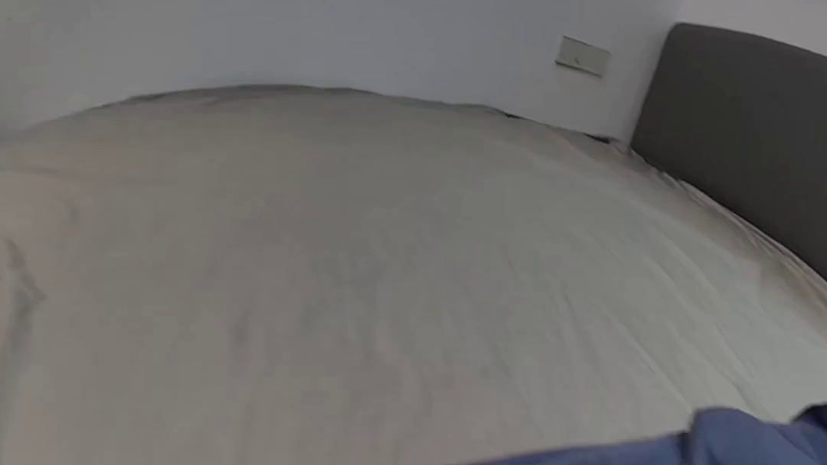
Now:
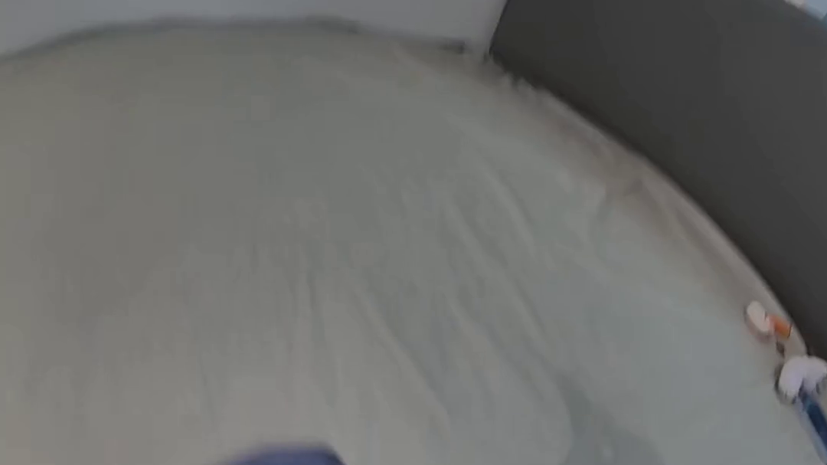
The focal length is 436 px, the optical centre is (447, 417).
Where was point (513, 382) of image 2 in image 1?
[732, 397]
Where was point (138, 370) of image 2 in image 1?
[432, 331]
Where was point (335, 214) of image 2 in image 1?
[566, 253]
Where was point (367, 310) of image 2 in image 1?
[615, 326]
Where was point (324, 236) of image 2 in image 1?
[564, 267]
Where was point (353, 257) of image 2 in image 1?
[592, 286]
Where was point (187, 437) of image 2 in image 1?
[490, 388]
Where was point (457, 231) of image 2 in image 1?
[662, 282]
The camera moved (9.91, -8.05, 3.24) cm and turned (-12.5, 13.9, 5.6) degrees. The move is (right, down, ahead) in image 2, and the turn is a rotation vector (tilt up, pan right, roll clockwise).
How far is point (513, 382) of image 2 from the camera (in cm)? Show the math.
Match in image 1: (732, 397)
Lens distortion: too large to triangulate
Depth by eye ~ 30.5 cm
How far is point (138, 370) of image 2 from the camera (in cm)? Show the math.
Match in image 1: (432, 331)
Lens distortion: too large to triangulate
Depth by eye ~ 21.4 cm
